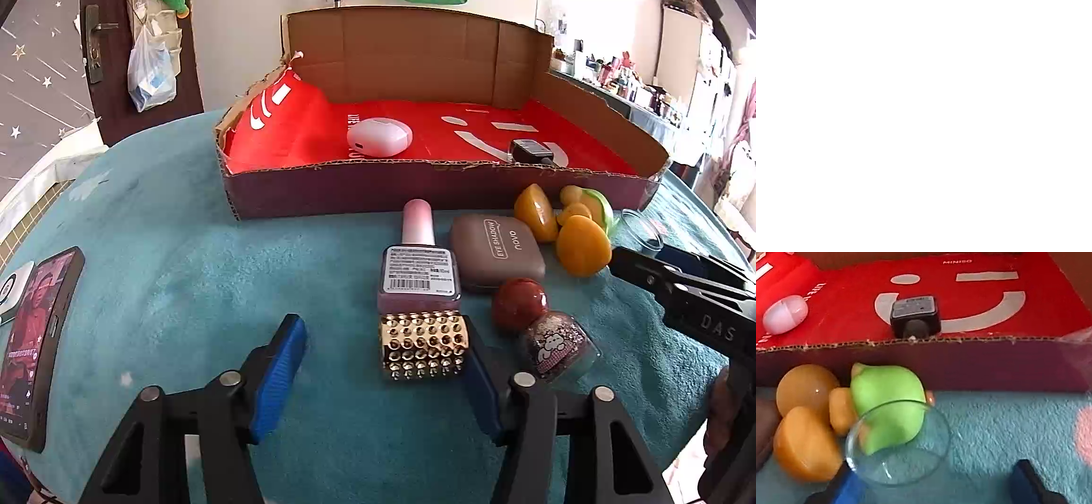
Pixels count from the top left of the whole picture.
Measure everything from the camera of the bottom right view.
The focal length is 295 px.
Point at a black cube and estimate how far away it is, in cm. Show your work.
Pixel: (915, 315)
Endpoints: (889, 321), (938, 315)
Size in the image = sqrt((938 - 889)^2 + (321 - 315)^2) = 49 px
True size: about 3.3 cm
Distance from the camera = focal length * true size / size in the image = 295 * 3.3 / 49 = 19.9 cm
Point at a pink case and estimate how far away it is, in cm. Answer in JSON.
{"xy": [786, 313], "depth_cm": 22.9}
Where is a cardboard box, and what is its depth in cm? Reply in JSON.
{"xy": [975, 365], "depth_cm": 14.2}
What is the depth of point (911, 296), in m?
0.267
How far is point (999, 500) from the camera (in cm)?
11.4
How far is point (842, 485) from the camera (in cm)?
9.5
